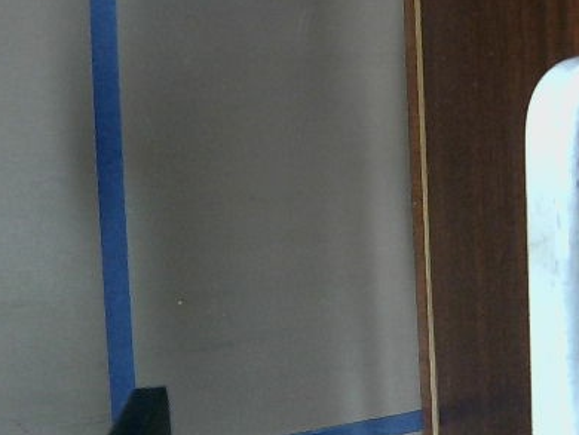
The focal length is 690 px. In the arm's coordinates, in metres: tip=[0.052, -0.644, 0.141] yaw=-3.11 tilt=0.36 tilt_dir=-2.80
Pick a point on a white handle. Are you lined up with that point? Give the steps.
White handle: pixel (563, 91)
Where the gripper would land: (242, 286)
Gap right in the image ≈ 0.045 m
Gap up in the image ≈ 0.072 m
Image right, in the arm's axes = (cos(yaw), sin(yaw)) = (cos(-3.11), sin(-3.11)) = (-1.000, -0.032)
Image up, in the arm's axes = (-sin(yaw), cos(yaw)) = (0.032, -1.000)
Move = gap right × image right + gap up × image up = 0.045 × (-1.000, -0.032) + 0.072 × (0.032, -1.000) = (-0.043, -0.073) m
New position = tip + move = (0.052, -0.644) + (-0.043, -0.073) = (0.009, -0.717) m
Length of the move = √((-0.043)² + (-0.073)²) = 0.085 m
Lined up (within 0.02 m)? 0.085 ≥ 0.02, so no
